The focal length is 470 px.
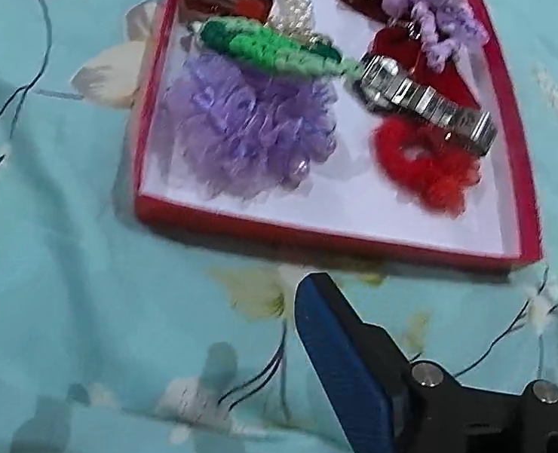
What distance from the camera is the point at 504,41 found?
31.8 centimetres

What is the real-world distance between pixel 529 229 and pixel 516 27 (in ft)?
0.657

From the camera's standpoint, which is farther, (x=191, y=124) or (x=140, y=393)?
(x=191, y=124)

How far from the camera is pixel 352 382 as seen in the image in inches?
3.66

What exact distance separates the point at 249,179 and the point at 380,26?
0.494 ft

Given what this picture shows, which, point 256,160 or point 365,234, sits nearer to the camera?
point 256,160

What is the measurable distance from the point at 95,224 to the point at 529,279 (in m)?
0.232

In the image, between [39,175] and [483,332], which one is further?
[483,332]

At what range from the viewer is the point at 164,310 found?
169mm

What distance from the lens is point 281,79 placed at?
0.201 m

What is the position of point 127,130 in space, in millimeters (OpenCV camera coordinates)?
(-68, -44, 201)

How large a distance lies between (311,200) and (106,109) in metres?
0.106

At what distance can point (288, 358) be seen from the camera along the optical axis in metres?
0.172

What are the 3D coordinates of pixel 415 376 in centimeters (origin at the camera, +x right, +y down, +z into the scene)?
(2.8, 2.9, 8.6)

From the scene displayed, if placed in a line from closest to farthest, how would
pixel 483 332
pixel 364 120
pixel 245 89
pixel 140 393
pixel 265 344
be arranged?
pixel 140 393, pixel 265 344, pixel 245 89, pixel 483 332, pixel 364 120

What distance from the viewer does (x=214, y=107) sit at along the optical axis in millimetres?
190

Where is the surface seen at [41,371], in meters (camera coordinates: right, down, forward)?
(-0.084, 0.058, 0.153)

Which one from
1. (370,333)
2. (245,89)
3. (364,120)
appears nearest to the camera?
(370,333)

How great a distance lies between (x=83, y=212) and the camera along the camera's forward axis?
17.8 centimetres

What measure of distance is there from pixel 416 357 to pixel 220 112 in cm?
14.1

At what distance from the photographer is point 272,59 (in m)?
0.185

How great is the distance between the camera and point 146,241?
0.182 m
